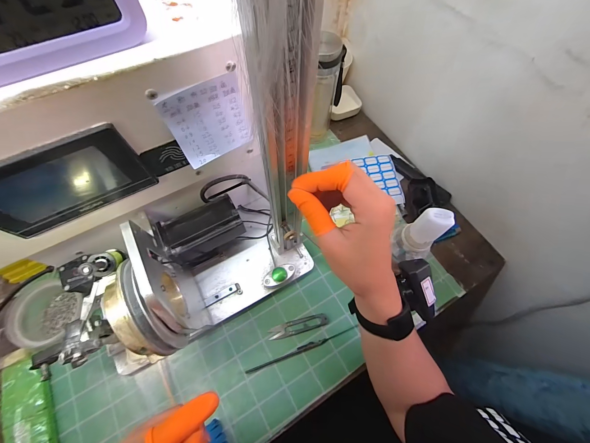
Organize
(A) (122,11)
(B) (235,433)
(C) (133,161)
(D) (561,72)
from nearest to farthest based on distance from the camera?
(A) (122,11) < (C) (133,161) < (D) (561,72) < (B) (235,433)

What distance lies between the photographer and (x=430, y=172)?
1.784 feet

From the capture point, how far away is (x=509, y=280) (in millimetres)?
481

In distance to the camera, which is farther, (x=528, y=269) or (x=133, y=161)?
(x=528, y=269)

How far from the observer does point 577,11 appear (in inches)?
10.89

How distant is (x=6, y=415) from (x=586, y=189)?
848mm

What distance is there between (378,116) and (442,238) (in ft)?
1.03

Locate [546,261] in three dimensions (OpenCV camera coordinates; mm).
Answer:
(398, 64, 405)

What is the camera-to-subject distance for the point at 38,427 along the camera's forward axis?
368mm

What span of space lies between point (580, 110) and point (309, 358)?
491 mm

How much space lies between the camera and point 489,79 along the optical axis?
0.38 meters

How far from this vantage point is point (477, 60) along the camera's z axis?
37.7 centimetres

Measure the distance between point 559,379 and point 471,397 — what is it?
0.612 ft

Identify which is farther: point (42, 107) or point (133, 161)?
point (133, 161)

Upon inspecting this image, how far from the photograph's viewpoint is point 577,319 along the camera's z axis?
0.41 meters

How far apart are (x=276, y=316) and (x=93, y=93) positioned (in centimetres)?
37.7

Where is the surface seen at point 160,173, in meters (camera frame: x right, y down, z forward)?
(-0.144, -0.051, 0.271)

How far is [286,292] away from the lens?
17.86 inches

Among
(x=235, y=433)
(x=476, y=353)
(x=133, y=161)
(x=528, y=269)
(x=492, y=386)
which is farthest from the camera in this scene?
(x=476, y=353)

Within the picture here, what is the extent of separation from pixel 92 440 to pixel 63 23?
1.660 ft

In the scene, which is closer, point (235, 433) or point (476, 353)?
point (235, 433)

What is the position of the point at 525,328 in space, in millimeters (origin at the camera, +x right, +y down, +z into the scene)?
(443, 205, 491)

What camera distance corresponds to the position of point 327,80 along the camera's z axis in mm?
462
